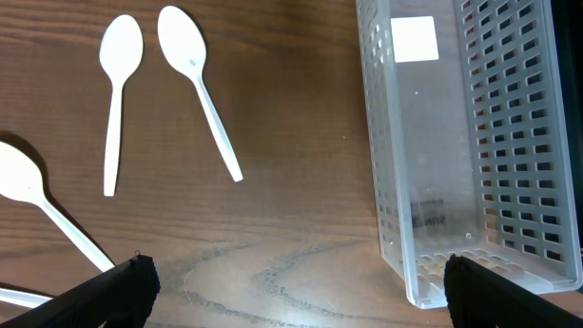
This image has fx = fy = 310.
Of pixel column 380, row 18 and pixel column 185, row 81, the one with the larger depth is pixel column 185, row 81.
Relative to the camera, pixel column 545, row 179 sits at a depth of 22.5 cm.
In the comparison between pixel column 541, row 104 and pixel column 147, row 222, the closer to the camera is pixel column 541, row 104.
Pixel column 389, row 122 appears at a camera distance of 21.8 cm.
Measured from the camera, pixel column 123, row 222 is 28.4 cm away.
